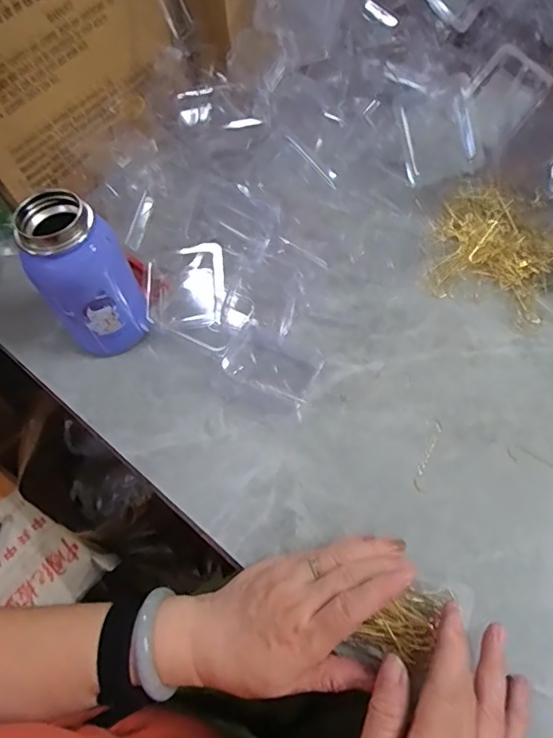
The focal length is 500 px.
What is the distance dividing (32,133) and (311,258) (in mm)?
312

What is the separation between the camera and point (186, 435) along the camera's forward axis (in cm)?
42.7

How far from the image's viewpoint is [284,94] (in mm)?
565

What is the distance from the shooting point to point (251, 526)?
0.384 m

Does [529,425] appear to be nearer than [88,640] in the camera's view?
No

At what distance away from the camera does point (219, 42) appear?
1.828 feet

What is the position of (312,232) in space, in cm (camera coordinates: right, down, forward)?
(3.8, -14.2, 52.3)

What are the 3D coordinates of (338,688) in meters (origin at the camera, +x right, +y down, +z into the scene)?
(0.038, 0.196, 0.309)

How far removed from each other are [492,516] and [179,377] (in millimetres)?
277

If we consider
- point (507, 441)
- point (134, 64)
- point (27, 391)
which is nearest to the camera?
point (507, 441)

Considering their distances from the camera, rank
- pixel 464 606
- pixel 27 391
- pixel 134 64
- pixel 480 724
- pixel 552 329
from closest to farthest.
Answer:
1. pixel 480 724
2. pixel 464 606
3. pixel 552 329
4. pixel 134 64
5. pixel 27 391

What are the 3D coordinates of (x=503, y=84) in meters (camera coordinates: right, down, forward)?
(0.256, -0.319, 0.567)

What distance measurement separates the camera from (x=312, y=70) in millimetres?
547

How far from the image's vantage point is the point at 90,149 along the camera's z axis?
22.57 inches

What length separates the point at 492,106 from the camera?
1.864 feet

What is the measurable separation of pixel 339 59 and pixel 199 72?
164 mm

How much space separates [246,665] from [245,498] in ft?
0.383

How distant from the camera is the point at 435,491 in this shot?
385 millimetres

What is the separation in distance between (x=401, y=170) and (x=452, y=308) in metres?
0.190

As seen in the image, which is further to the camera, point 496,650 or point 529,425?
point 529,425

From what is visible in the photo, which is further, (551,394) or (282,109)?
(282,109)

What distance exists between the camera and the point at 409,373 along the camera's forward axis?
440 mm

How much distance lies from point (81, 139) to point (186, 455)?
383 millimetres
